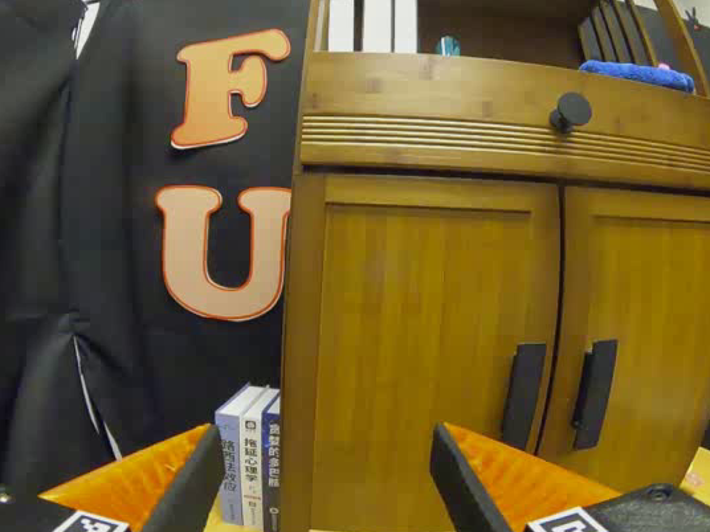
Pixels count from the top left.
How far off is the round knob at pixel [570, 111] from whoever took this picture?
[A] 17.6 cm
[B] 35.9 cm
[B]
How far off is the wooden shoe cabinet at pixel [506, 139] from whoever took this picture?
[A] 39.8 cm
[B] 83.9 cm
[A]
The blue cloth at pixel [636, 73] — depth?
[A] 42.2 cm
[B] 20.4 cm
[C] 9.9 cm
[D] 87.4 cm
[A]
